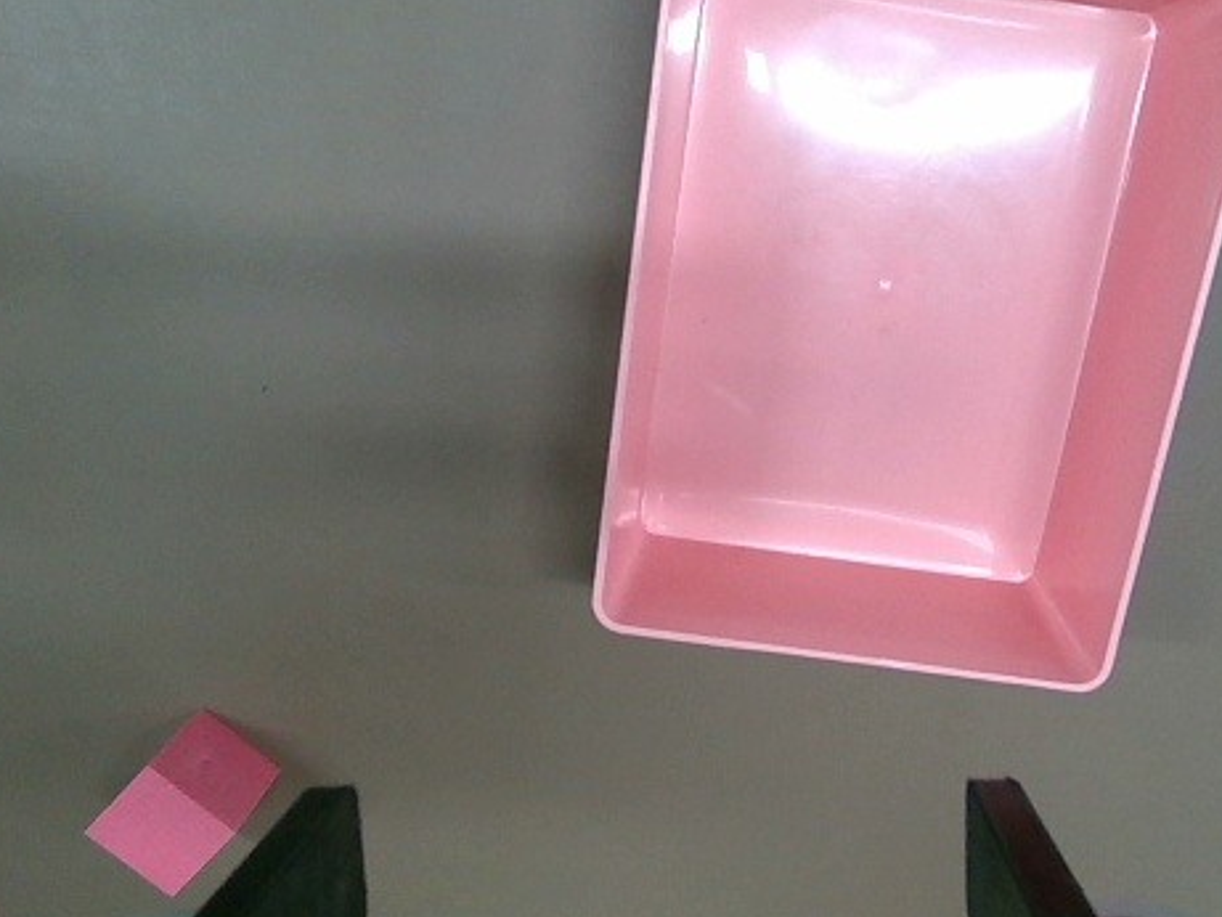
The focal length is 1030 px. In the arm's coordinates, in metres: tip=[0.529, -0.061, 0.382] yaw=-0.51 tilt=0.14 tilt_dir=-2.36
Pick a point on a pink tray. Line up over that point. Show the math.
Pink tray: at (947, 141)
Where the gripper would land: (732, 355)
Error right in the picture ≈ 0.106 m
Error up in the picture ≈ 0.107 m
Picture right, in the arm's axes = (cos(yaw), sin(yaw)) = (cos(-0.51), sin(-0.51)) = (0.873, -0.488)
Picture up, in the arm's axes = (-sin(yaw), cos(yaw)) = (0.488, 0.873)
Move = error right · picture right + error up · picture up = 0.106 · (0.873, -0.488) + 0.107 · (0.488, 0.873) = (0.145, 0.042) m
Target = tip + move = (0.529, -0.061) + (0.145, 0.042) = (0.674, -0.019) m
Length of the move = √(0.145² + 0.042²) = 0.151 m
Lined up to begin with (within 0.02 m)? 0.151 ≥ 0.02, so no
